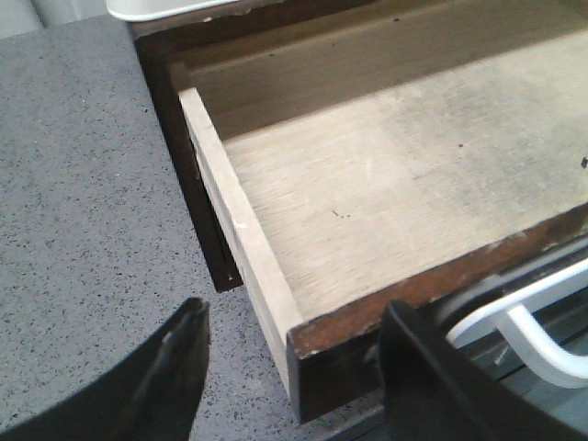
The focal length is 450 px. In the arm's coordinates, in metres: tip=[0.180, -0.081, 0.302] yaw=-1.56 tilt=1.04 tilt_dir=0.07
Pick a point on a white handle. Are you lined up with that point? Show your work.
White handle: at (562, 367)
Where the gripper would land if it went straight down: (294, 345)
Gap right in the picture ~ 0.085 m
Gap up in the picture ~ 0.005 m (measured parallel to the ground, though from here the point appears below the landing spot)
Picture right, in the arm's axes = (cos(yaw), sin(yaw)) = (cos(-1.56), sin(-1.56)) = (0.011, -1.000)
Picture up, in the arm's axes = (-sin(yaw), cos(yaw)) = (1.000, 0.011)
Move = gap right * picture right + gap up * picture up = 0.085 * (0.011, -1.000) + 0.005 * (1.000, 0.011) = (0.006, -0.085) m
Goal = tip + move = (0.180, -0.081) + (0.006, -0.085) = (0.186, -0.166) m
Length of the move = sqrt(0.006**2 + (-0.085)**2) = 0.085 m
Lined up (within 0.02 m)? 0.085 >= 0.02, so no
